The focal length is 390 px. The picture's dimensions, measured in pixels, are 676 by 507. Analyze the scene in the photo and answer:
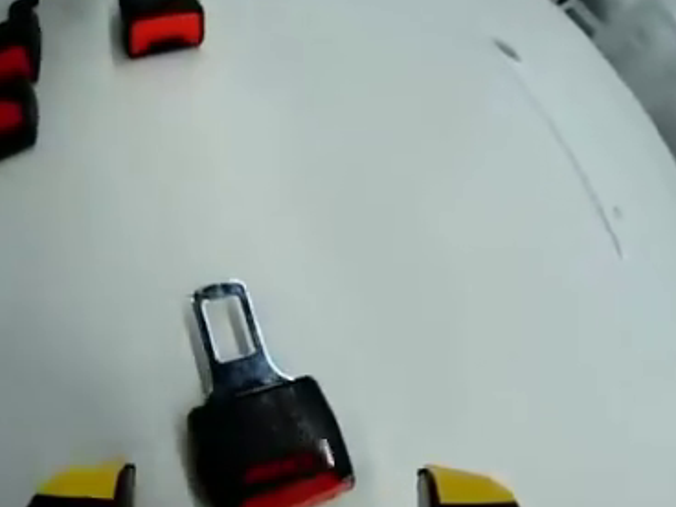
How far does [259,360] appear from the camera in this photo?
0.466ft

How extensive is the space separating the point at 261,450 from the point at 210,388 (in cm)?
3.6

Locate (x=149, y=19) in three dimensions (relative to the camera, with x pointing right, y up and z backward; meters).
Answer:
(-0.099, 0.141, -0.177)

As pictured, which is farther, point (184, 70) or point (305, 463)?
point (184, 70)

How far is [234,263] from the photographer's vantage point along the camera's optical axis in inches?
6.30

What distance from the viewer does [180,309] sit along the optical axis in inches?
5.67

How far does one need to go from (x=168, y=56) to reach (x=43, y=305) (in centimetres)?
16.9

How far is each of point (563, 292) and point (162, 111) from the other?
26.6cm

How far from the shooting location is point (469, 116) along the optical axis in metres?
0.272

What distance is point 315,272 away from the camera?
171 millimetres

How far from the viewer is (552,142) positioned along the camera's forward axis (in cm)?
31.2

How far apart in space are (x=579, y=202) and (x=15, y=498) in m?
0.409

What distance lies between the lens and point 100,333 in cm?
12.8

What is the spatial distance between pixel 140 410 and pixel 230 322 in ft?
0.165

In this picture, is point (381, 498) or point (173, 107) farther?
point (173, 107)

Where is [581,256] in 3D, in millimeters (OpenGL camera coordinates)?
(188, 4, -256)

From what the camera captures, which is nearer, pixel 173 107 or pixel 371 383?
pixel 371 383

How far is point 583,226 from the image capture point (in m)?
0.274

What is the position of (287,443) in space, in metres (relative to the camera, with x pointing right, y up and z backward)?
(-0.015, -0.061, -0.114)

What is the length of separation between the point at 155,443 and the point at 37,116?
0.170 meters

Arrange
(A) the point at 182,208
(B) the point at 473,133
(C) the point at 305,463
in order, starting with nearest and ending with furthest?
1. (C) the point at 305,463
2. (A) the point at 182,208
3. (B) the point at 473,133

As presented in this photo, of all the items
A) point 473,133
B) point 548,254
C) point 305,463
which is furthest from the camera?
point 473,133

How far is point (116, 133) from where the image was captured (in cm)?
16.9
